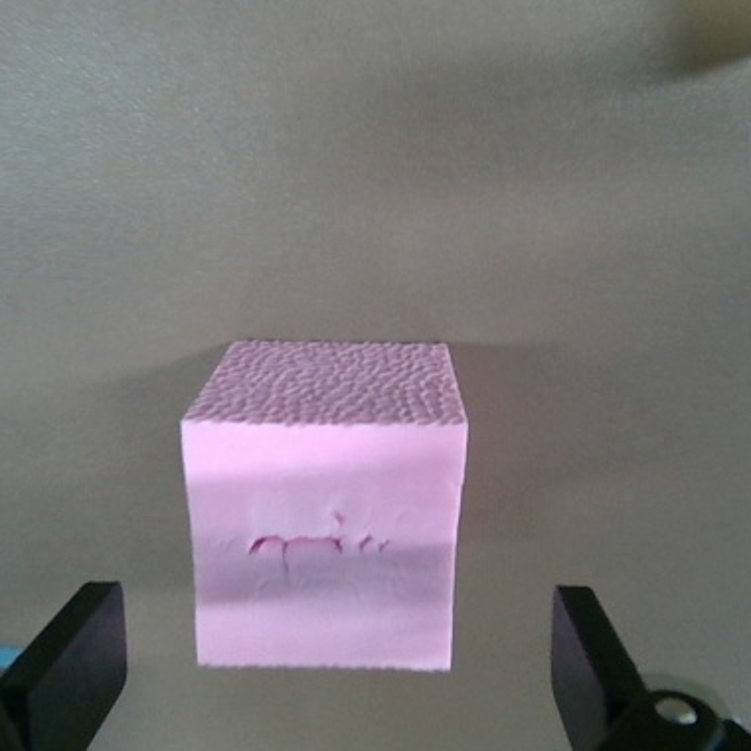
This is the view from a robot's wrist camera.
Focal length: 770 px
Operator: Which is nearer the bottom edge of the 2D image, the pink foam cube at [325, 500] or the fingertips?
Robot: the fingertips
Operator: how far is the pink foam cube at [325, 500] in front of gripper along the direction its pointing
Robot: 0.6 centimeters
